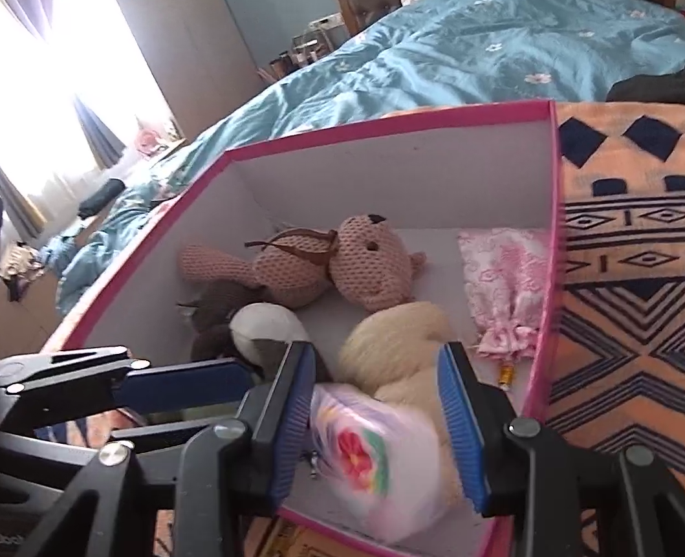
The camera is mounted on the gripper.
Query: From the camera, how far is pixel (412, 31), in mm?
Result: 1298 millimeters.
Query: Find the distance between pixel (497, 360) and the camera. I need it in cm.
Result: Estimated at 20.7 centimeters.
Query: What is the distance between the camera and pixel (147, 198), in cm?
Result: It's roughly 104.8 centimeters from the lens.
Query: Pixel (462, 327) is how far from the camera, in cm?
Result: Pixel (462, 327) sits about 23.6 centimeters away.
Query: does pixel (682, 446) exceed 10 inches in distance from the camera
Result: no
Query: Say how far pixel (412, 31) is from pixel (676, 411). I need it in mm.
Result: Close to 1540 millimeters.
